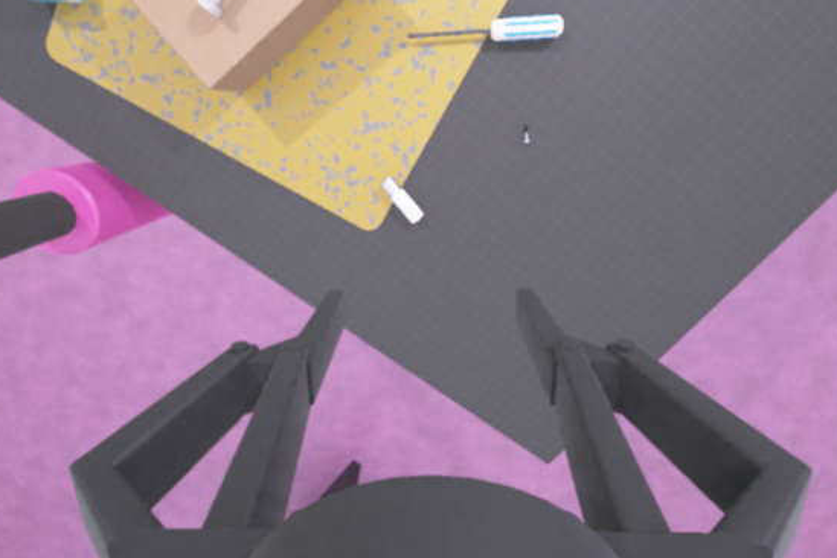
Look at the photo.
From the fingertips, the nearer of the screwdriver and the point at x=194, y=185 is the screwdriver.
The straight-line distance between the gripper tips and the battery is 26.3cm.
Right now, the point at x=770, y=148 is 42.6cm from the gripper tips.
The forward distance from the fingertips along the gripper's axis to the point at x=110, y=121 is 28.0cm.
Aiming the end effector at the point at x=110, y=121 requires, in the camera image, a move up.
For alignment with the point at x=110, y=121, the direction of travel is left.
